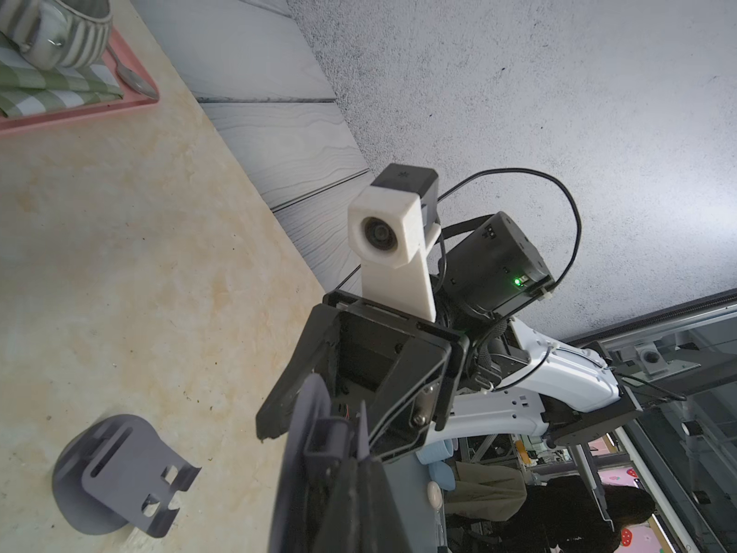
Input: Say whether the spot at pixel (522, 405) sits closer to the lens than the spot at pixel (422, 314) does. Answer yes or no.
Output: No.
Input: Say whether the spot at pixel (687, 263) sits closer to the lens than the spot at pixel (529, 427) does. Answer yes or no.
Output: No.
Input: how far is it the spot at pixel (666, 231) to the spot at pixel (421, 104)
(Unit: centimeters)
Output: Approx. 49.1 cm.
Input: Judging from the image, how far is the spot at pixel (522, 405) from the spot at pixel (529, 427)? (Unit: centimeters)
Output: Approx. 2.6 cm.
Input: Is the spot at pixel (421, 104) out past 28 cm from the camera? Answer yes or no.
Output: Yes.
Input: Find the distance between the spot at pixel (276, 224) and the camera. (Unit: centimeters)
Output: Approx. 62.9 cm.
